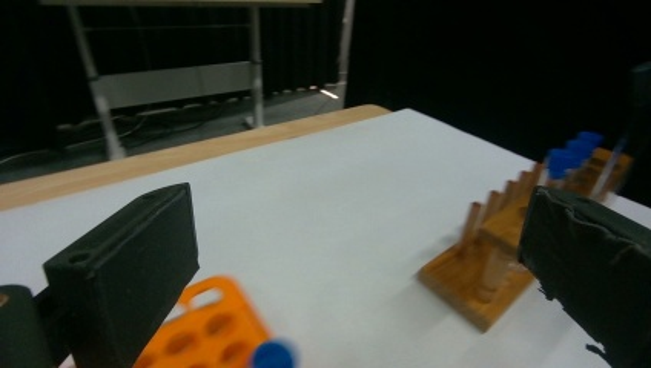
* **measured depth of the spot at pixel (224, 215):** 0.353 m
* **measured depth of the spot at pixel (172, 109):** 2.116 m
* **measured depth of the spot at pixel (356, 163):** 0.469 m
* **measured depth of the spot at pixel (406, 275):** 0.301 m
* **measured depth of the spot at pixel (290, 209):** 0.371 m
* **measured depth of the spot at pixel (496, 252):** 0.239 m
